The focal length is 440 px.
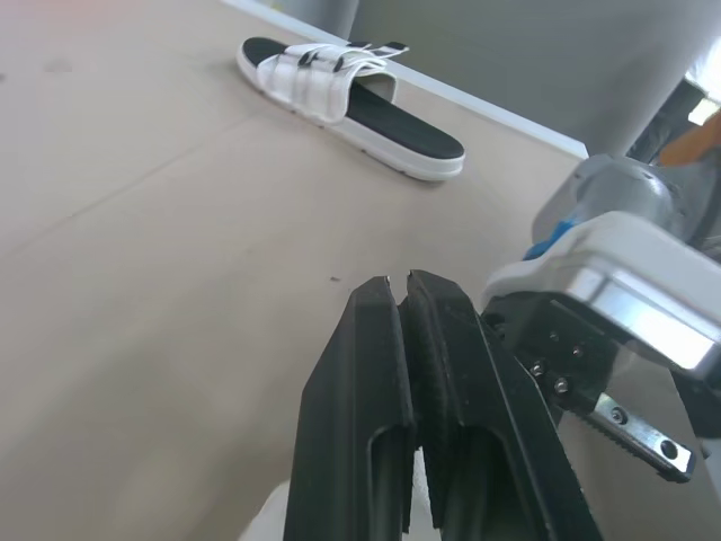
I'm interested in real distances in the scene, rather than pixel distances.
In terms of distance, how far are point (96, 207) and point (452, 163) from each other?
0.28 m

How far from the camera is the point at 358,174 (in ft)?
1.31

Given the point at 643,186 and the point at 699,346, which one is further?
the point at 643,186

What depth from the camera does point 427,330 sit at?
70mm

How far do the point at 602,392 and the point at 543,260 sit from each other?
52 millimetres

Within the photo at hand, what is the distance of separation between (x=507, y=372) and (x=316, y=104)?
0.39 metres

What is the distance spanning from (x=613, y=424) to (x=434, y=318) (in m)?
0.12

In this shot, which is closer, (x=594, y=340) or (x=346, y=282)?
(x=594, y=340)

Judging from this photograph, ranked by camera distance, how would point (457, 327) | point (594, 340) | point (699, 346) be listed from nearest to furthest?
point (457, 327) → point (699, 346) → point (594, 340)

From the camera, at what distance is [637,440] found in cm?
15.2

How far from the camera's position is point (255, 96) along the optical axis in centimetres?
46.5

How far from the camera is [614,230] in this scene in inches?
4.71

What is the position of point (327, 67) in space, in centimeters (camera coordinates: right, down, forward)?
(-3.2, -18.3, 39.7)

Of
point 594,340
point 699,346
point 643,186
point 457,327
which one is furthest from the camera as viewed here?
point 643,186

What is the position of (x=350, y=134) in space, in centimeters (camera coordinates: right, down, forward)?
(-1.1, -12.3, 40.2)

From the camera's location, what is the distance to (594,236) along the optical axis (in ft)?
0.40

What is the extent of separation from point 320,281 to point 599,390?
16.4cm

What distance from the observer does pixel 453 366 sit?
0.06 meters

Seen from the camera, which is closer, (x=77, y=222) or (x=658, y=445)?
(x=658, y=445)

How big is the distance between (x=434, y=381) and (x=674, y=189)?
0.22 metres

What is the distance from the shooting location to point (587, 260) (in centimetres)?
11.9

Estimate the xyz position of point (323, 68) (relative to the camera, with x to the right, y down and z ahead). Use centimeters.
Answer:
(-3.5, -18.2, 39.7)

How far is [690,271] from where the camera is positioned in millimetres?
112
